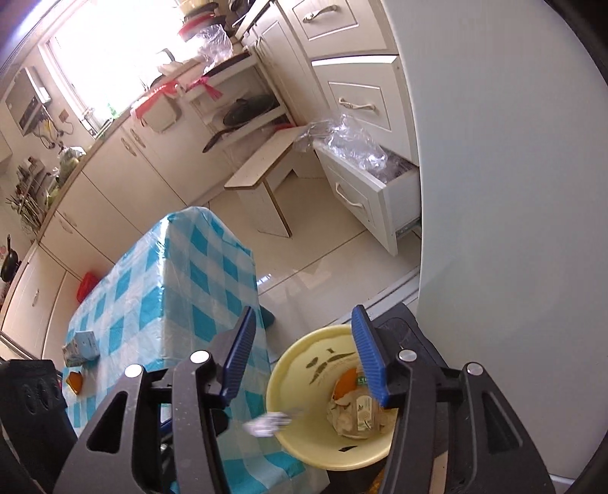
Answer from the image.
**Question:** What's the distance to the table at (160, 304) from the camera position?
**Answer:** ~25 cm.

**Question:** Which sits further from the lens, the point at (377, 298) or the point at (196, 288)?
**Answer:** The point at (377, 298).

